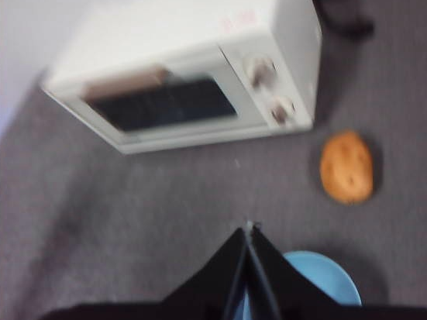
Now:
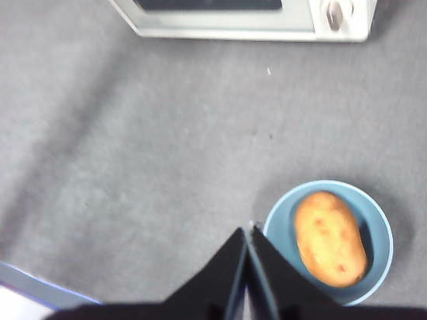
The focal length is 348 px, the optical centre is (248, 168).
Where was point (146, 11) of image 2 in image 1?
[126, 132]
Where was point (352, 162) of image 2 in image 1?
[321, 231]
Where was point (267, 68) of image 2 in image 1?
[236, 162]
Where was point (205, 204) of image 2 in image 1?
hidden
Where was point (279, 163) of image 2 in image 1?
hidden
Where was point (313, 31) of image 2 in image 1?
[267, 126]
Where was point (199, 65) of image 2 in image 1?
[177, 168]
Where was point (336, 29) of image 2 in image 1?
[284, 121]
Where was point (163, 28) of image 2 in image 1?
[143, 142]
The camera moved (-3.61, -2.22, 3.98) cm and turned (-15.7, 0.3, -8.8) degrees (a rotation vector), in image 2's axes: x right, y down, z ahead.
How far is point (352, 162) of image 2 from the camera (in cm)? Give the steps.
Match in image 1: (321, 231)
Lens distortion: small
Corrected for the turn = (321, 231) rotated by (15.7, -0.3, 8.8) degrees = (315, 145)
Shift in x = 315 - 352 = -37 px
Pixels from centre = 315 - 248 = 67 px
Depth = (focal length * move right - pixels from centre * move ahead) / shift = (348 * (-3.61) - 67 * 3.98) / (-37) = (-1256.28 - 266.66) / (-37) = -1522.94 / (-37) = 41.2 cm
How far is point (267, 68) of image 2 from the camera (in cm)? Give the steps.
Match in image 1: (236, 162)
Lens distortion: small
Corrected for the turn = (236, 162) rotated by (15.7, -0.3, 8.8) degrees = (242, 62)
Shift in x = 242 - 267 = -25 px
Pixels from centre = 242 - 248 = -6 px
Depth = (focal length * move right - pixels from centre * move ahead) / shift = (348 * (-3.61) - (-6) * 3.98) / (-25) = (-1256.28 - (-23.88)) / (-25) = -1232.4 / (-25) = 49.3 cm
